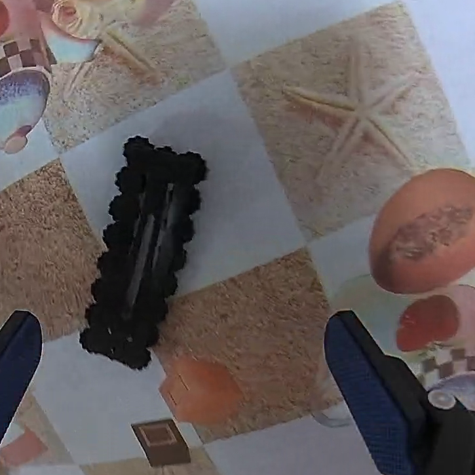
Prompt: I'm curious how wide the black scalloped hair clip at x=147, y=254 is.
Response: I'd say 2.7 cm.

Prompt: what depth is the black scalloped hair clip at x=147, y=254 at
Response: Somewhere near 13.0 cm.

